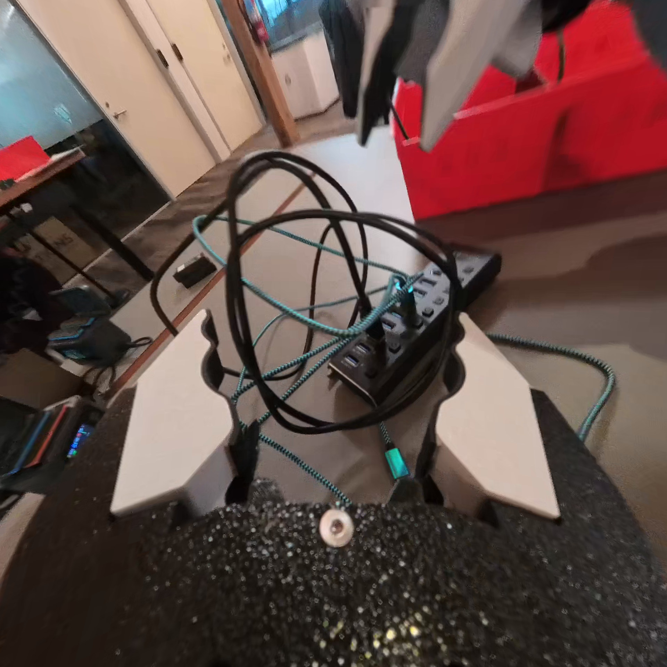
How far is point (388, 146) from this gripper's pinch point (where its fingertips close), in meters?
0.52

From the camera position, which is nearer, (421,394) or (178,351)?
(178,351)

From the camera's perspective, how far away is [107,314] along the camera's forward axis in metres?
0.38

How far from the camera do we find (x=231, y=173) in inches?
136.86

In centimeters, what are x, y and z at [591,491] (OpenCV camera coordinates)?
(5.5, 3.3, 5.9)

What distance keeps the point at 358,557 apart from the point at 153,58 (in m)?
4.92

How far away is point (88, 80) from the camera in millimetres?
2757

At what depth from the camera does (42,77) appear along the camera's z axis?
253.2 cm

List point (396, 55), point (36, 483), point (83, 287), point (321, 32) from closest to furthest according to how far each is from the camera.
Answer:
point (396, 55)
point (36, 483)
point (83, 287)
point (321, 32)

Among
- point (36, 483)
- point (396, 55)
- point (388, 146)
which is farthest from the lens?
point (388, 146)

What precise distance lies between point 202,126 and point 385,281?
4.65 m

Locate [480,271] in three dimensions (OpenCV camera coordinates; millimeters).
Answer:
(121, -51, 230)

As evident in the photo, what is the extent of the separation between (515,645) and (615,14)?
56.7cm

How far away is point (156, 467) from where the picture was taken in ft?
0.21

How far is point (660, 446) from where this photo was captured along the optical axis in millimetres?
149

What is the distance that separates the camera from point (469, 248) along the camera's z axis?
250mm

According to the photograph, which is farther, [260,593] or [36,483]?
[36,483]

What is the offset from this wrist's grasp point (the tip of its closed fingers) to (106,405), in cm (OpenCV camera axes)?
(-26.5, 9.9, 17.4)

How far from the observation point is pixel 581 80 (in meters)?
0.22

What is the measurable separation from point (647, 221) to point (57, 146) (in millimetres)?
4160

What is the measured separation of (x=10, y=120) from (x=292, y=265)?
151.13 inches

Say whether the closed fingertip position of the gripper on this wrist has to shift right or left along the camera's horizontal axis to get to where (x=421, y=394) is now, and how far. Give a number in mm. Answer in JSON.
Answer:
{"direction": "right", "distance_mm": 60}

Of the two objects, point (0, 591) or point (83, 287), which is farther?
point (83, 287)

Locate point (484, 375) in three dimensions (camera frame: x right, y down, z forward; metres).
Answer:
(0.048, 0.013, 0.089)

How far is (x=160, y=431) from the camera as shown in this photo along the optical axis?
0.07 metres

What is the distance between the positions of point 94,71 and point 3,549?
170.20 inches

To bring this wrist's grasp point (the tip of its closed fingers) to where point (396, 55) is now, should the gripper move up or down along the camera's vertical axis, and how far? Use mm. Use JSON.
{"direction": "up", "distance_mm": 129}
